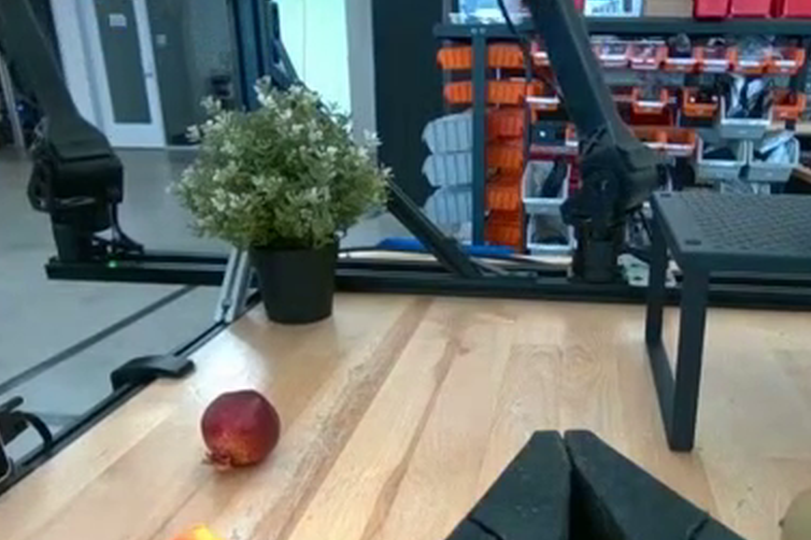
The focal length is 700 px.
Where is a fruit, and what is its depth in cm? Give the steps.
Pixel: (242, 424)
Edges: (202, 434), (278, 423)
Apparent size = √((278 − 202)² + (434 − 423)²) = 77 px
Real size ≈ 4.5 cm
Distance from the camera = focal length × real size ÷ apparent size = 700 × 4.5 ÷ 77 = 40.9 cm
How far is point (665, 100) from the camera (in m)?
2.30
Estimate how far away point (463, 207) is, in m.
2.92
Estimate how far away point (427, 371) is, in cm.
57.8
